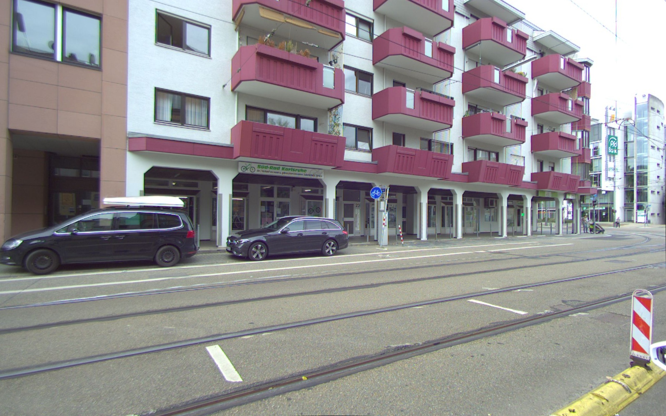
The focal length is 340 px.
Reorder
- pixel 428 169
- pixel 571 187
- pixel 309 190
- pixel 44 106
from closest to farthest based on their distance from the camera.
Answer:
pixel 44 106 < pixel 428 169 < pixel 309 190 < pixel 571 187

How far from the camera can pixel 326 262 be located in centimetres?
1034

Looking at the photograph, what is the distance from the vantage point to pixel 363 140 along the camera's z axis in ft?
63.8

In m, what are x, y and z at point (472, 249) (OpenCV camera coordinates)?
(5.70, 1.57, 14.21)

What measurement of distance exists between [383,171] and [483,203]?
15.6 meters

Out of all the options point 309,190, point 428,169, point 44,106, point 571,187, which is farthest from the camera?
point 571,187

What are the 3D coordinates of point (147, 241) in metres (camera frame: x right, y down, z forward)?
(-5.52, 0.88, 10.04)

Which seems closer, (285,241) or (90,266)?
(90,266)

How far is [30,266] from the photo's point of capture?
28.5ft

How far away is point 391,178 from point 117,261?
43.0 ft

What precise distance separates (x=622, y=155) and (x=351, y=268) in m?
89.4

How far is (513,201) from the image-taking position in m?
32.4

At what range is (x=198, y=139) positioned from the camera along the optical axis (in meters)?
12.7

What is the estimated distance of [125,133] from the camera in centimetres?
1189

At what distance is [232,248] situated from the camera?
11528mm

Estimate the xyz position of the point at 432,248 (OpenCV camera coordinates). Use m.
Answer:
(4.21, 1.58, 14.83)

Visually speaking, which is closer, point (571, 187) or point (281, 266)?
point (281, 266)

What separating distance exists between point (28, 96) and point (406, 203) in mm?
21106

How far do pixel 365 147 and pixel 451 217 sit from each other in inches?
314

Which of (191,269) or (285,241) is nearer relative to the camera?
(191,269)

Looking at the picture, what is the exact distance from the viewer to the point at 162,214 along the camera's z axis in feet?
34.3

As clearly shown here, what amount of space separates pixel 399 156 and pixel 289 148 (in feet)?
19.8

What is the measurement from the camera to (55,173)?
18.0 metres
